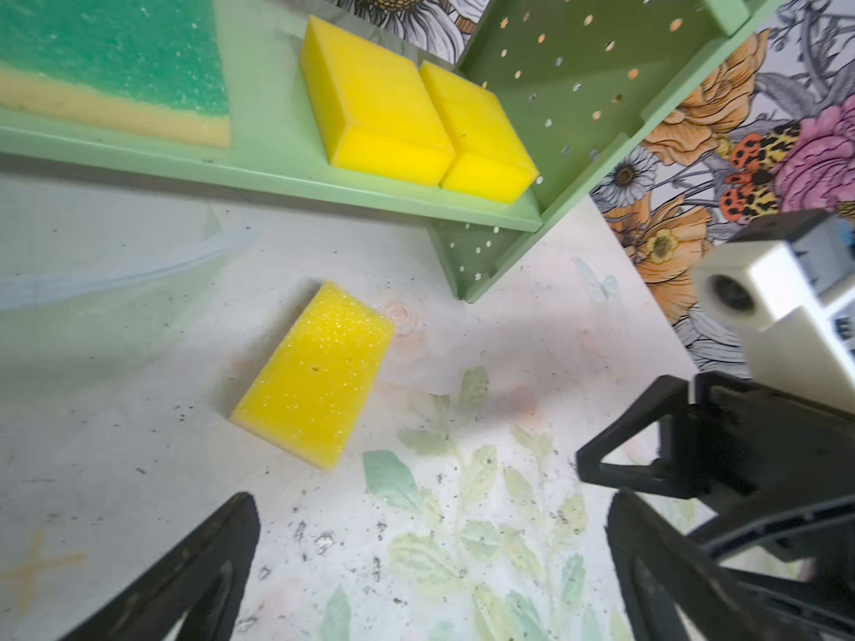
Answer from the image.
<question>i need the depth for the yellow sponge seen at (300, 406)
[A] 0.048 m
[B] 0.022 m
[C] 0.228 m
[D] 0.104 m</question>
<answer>C</answer>
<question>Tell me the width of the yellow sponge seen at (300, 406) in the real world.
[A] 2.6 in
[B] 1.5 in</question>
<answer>A</answer>
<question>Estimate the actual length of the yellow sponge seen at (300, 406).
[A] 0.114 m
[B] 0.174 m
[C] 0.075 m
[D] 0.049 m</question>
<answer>A</answer>
